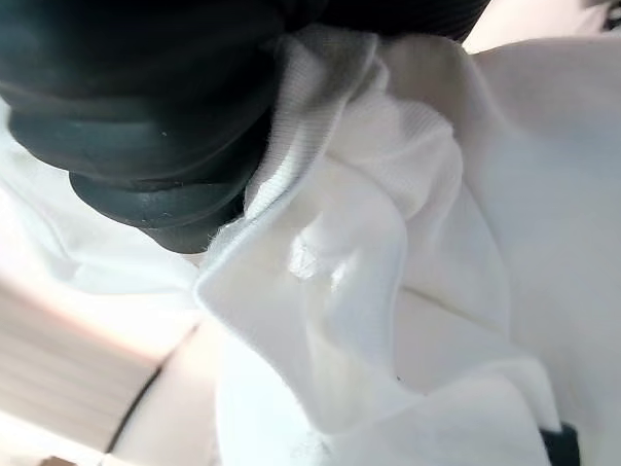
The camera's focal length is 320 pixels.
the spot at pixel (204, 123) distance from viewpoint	6.8 cm.
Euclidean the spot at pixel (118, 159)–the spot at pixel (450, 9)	10.4 cm.
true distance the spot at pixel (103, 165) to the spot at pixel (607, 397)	16.6 cm.
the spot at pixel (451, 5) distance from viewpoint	10.2 cm.
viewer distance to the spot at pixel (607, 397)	11.2 cm.
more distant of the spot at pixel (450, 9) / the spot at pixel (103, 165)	The spot at pixel (450, 9).
